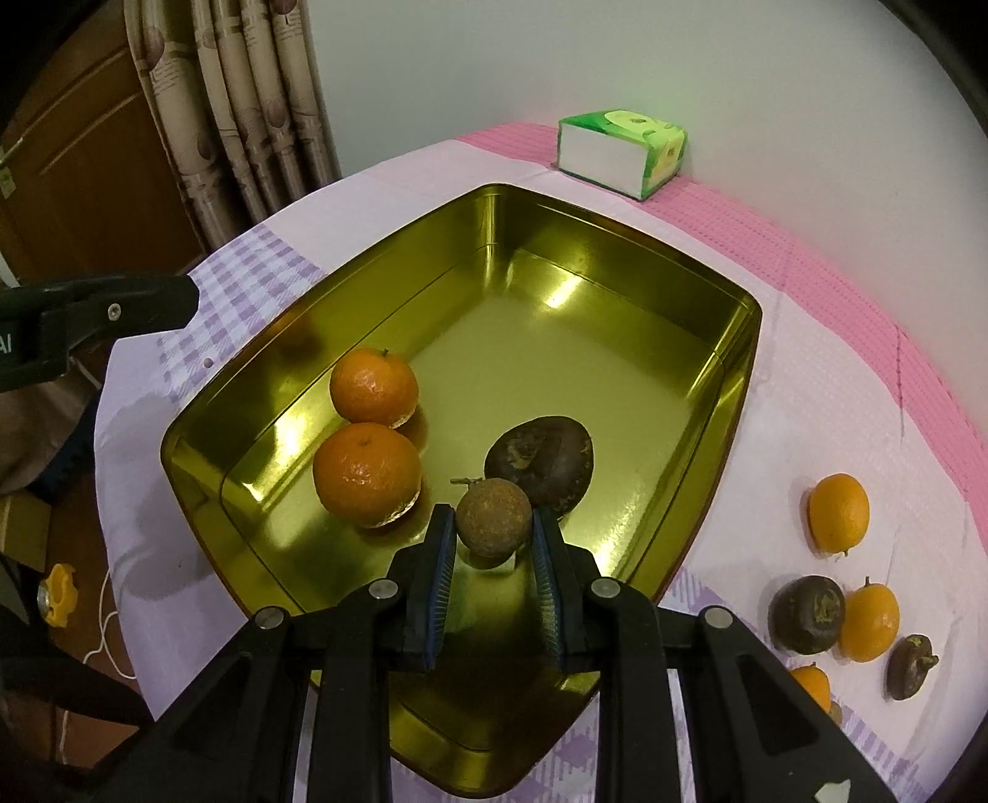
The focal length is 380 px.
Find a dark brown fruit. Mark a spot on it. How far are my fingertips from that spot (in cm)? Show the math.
Where the fingertips would meet: pixel (494, 524), depth ≈ 12.9 cm
Dark brown fruit: pixel (492, 511), depth ≈ 11.1 cm
Ahead = object depth − fingertip depth = 11.1 − 12.9 = -1.8 cm
Right of the fingertips ≈ -0.1 cm
Down from the fingertips ≈ -0.9 cm
Distance = √(ahead² + right² + down²) = √((-1.8)² + (-0.1)² + (-0.9)²) = 2.0 cm
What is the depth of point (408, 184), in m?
0.303
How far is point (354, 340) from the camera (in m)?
0.190
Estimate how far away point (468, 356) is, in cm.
19.0
